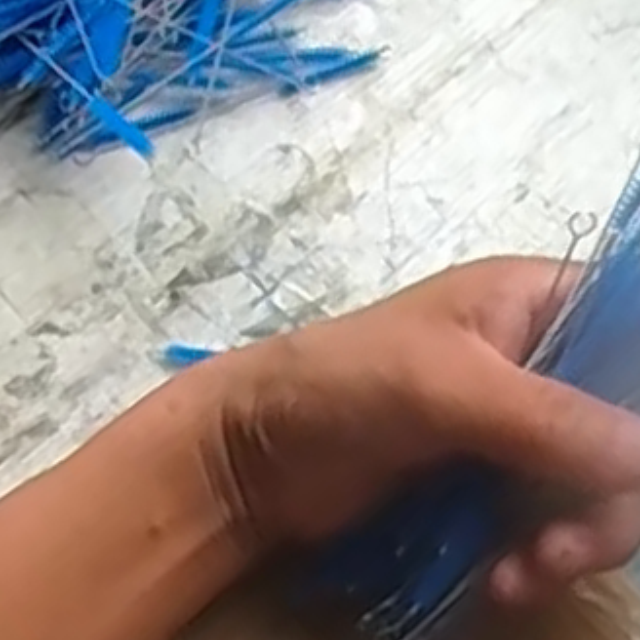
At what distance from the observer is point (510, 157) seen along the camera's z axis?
1.595ft

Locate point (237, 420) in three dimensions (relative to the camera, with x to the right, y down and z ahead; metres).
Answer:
(-0.023, 0.028, 0.361)

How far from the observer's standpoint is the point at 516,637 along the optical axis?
38.8cm

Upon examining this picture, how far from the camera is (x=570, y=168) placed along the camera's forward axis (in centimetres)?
48.0

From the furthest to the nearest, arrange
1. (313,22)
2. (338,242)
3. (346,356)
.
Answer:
(313,22) → (338,242) → (346,356)

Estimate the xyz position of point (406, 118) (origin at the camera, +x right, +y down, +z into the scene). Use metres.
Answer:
(0.035, -0.080, 0.499)

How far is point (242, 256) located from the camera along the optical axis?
47.0 cm

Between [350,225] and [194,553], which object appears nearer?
[194,553]

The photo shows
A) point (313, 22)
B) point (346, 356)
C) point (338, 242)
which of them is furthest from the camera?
point (313, 22)

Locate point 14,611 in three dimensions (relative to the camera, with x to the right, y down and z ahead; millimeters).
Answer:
(-82, 78, 350)

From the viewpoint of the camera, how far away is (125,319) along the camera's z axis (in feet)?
1.51

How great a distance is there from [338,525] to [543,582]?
0.206 feet

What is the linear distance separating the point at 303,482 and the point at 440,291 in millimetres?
67

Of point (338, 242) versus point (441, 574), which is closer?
point (441, 574)

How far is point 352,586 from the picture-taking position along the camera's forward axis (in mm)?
372

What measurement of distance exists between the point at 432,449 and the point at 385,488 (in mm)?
24

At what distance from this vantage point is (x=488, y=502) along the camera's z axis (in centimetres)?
34.8

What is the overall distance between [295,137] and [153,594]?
202mm

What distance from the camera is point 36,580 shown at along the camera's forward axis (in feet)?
1.16

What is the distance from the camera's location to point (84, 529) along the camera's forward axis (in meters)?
0.36

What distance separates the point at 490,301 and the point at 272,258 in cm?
13.4

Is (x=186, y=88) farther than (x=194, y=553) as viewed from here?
Yes

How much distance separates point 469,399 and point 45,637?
5.25 inches
